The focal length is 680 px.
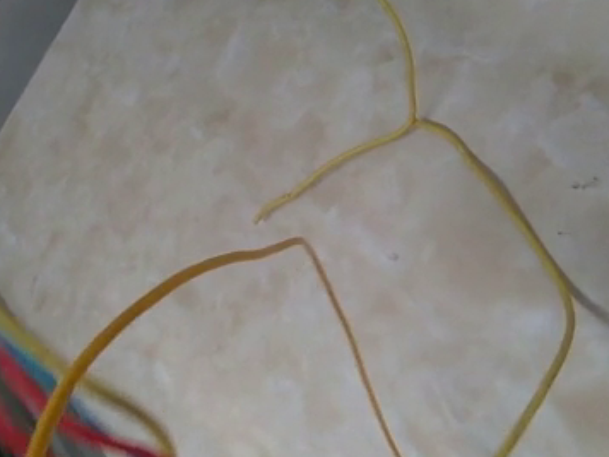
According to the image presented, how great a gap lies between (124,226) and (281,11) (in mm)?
166

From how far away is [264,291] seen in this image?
336mm

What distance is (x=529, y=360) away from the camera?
24.5cm

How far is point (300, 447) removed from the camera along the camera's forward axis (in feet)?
0.955

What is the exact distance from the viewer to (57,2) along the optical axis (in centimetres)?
64.7

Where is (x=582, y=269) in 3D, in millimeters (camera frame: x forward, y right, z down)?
(245, 101, 15)

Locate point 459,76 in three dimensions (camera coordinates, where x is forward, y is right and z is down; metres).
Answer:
(0.310, 0.071, -0.070)

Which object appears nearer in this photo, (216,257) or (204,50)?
(216,257)

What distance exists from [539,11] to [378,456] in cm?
20.2

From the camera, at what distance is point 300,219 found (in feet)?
1.111

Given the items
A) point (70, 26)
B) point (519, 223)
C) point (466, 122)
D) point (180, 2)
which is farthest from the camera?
point (70, 26)

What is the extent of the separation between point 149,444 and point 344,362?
0.125 metres

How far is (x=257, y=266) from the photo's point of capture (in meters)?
0.346

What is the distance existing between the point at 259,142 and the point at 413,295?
0.140m

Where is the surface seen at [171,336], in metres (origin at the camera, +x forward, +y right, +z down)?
(0.366, -0.072, 0.059)

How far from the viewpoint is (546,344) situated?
24.3cm

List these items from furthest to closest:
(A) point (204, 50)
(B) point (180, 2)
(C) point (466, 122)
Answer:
(B) point (180, 2)
(A) point (204, 50)
(C) point (466, 122)

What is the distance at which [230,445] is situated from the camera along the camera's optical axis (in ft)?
1.034

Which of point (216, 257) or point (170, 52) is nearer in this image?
point (216, 257)

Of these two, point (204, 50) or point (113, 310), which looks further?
point (204, 50)

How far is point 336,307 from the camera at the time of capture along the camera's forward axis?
12.05 inches

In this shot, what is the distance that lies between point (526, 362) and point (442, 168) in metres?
0.094

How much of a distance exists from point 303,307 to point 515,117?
5.00 inches
